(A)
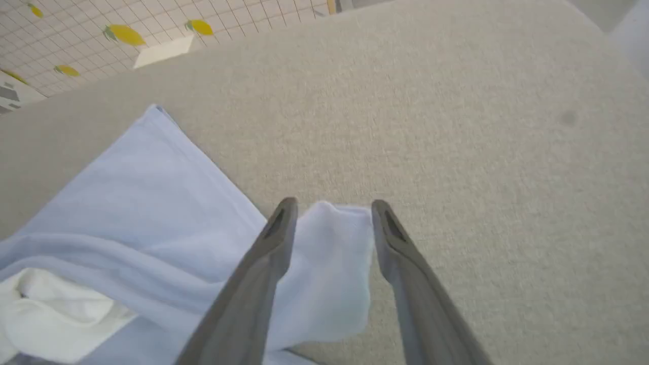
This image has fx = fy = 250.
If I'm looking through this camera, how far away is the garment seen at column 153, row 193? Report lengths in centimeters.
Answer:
25.1 cm
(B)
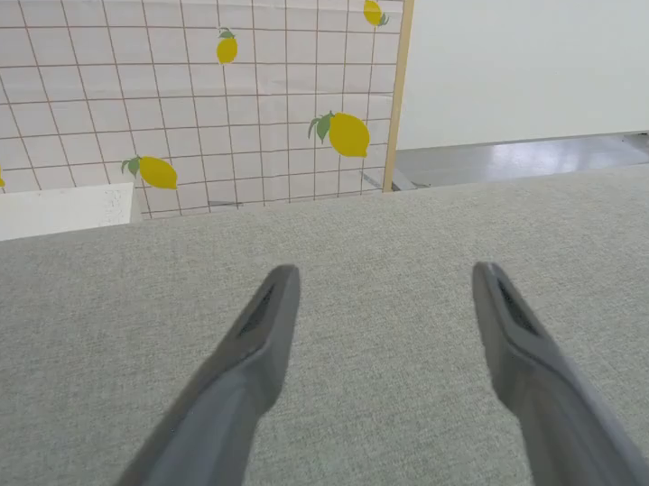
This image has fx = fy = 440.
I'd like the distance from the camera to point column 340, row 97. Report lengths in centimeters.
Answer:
78.6 cm
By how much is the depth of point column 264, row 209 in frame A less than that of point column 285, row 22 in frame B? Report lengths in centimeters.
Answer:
47.1 cm
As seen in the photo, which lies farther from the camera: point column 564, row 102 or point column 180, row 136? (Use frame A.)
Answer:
Point column 180, row 136
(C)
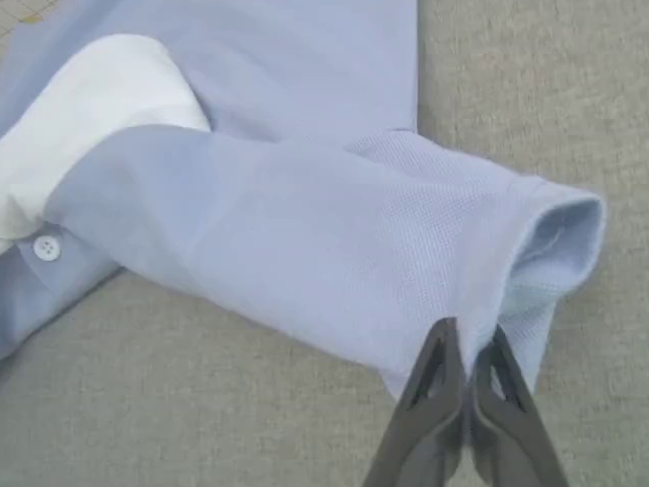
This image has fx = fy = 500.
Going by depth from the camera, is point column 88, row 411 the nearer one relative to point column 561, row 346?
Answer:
No
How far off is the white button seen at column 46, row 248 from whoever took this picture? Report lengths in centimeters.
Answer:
27.1 cm
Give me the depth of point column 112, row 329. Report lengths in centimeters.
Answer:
26.1 cm
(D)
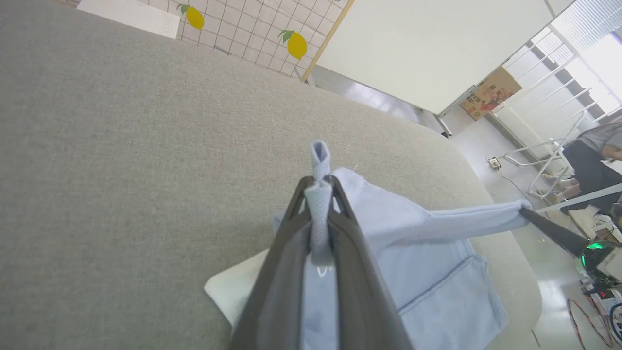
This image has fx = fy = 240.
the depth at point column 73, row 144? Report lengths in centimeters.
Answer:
17.9 cm
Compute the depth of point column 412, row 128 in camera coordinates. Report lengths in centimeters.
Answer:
59.2 cm
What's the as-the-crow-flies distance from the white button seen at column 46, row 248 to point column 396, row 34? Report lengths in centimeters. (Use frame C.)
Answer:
19.1 cm
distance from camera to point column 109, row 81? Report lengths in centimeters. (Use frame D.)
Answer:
22.4 cm
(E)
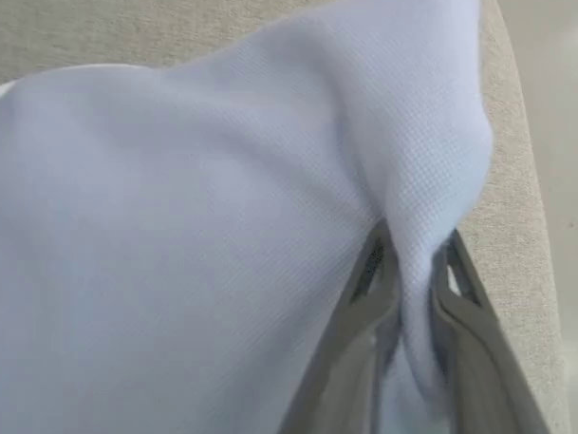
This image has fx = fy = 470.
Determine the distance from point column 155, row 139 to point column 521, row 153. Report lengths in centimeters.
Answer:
23.4 cm
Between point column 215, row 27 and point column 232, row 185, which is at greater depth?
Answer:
Point column 215, row 27
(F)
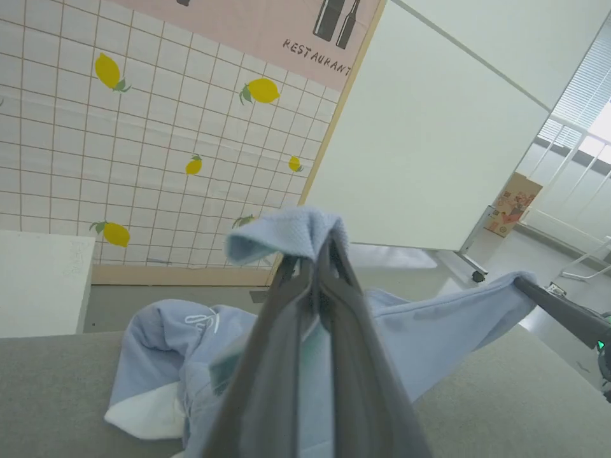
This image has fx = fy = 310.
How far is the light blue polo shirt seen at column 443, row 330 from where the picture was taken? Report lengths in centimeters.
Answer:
29.7 cm
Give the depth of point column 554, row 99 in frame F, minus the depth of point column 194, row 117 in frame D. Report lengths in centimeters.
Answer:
111.4 cm
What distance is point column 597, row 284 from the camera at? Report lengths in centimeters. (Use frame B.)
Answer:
23.6 cm
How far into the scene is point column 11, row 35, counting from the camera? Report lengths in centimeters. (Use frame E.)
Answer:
20.8 cm
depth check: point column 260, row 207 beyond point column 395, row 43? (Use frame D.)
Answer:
No
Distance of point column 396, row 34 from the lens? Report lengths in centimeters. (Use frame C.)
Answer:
20.8 cm
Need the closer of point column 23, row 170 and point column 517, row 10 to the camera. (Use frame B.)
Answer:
Point column 23, row 170
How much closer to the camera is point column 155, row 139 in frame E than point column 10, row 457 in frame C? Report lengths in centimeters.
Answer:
13.0 cm
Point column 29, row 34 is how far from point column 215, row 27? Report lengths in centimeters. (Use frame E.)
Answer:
7.4 cm
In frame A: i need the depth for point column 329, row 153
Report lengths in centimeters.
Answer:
23.2 cm
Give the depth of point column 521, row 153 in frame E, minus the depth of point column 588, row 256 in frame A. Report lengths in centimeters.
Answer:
12.2 cm
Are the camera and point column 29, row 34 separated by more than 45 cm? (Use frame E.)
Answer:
No
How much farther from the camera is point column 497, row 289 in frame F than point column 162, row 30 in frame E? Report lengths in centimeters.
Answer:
8.6 cm
